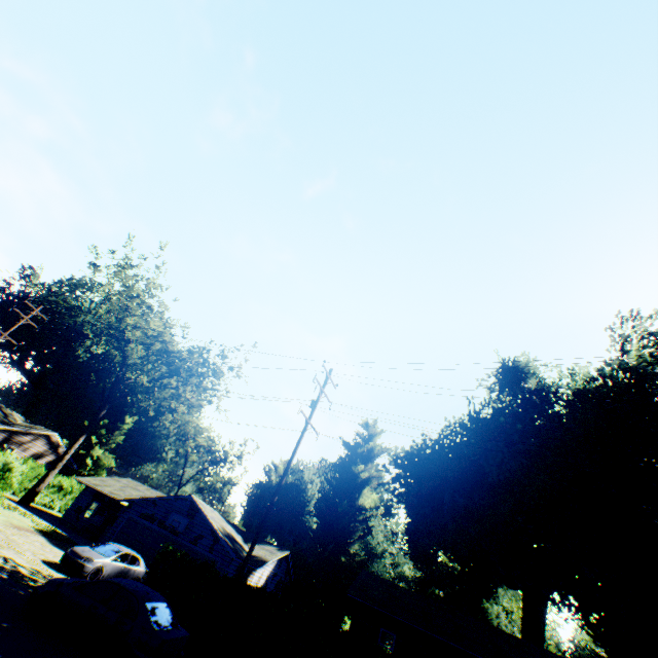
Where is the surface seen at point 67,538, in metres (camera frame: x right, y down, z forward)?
(-19.57, 15.65, 24.61)

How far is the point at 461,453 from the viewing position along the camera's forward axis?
32.2 m

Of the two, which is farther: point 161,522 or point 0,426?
point 0,426

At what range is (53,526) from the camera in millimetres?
26547

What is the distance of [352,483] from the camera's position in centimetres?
4059

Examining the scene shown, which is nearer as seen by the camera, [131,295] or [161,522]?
[161,522]

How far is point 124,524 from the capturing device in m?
25.2

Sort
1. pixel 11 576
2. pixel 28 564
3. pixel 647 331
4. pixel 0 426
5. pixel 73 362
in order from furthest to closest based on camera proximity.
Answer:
pixel 73 362 > pixel 0 426 > pixel 647 331 > pixel 28 564 > pixel 11 576

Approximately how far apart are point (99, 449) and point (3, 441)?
21965 mm

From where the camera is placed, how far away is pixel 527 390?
31.5m

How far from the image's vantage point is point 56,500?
36750 millimetres

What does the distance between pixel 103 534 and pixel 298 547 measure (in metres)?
19.9

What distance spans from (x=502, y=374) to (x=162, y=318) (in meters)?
39.7

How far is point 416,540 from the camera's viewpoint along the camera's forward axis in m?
38.8

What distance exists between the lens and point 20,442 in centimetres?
3809

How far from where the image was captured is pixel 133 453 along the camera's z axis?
68.0m

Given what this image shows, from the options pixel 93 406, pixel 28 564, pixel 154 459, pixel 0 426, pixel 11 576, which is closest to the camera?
pixel 11 576

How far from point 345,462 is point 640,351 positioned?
30.8m

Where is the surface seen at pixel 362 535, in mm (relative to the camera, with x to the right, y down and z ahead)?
(3771, 23261, 37125)

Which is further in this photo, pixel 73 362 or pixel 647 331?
pixel 73 362

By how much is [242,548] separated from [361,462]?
19.3m

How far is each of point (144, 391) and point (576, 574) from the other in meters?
42.1

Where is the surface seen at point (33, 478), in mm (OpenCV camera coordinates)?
(-30687, 15530, 34156)
